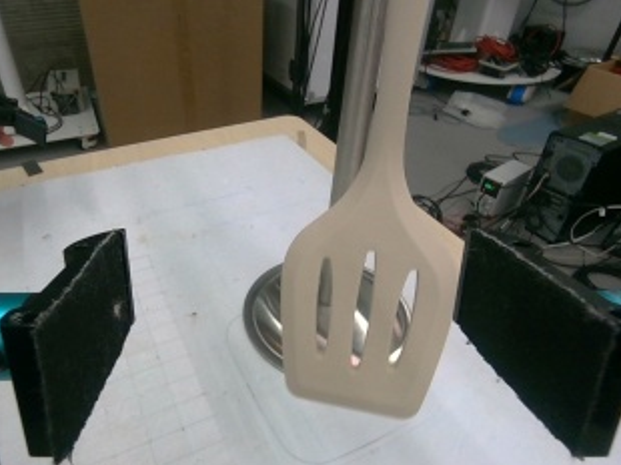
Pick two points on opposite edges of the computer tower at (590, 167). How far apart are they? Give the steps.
Physical size ≈ 46.6 cm
Edge pixels: (552, 240), (620, 111)
Size in the image = √((620 − 552)² + (240 − 111)²) = 146 px
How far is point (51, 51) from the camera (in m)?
2.38
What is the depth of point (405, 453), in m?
0.29
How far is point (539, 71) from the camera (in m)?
2.38
